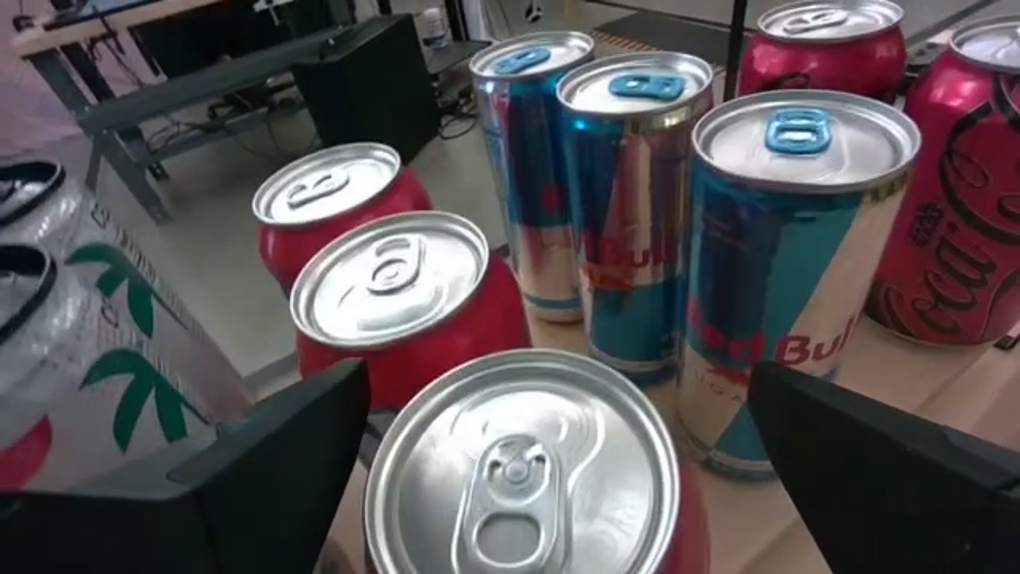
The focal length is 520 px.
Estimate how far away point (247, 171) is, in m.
2.656
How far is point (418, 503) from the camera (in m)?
0.088
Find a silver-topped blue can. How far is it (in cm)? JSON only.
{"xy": [518, 69], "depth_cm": 20.4}
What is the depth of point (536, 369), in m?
0.104
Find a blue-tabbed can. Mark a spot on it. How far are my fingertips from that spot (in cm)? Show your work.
Where the fingertips would meet: pixel (562, 382), depth ≈ 11.0 cm
Blue-tabbed can: pixel (805, 152), depth ≈ 12.6 cm
Ahead = object depth - fingertip depth = 12.6 - 11.0 = 1.6 cm
Right of the fingertips ≈ 6.2 cm
Down from the fingertips ≈ -5.3 cm
Distance = √(ahead² + right² + down²) = √(1.6² + 6.2² + (-5.3)²) = 8.3 cm
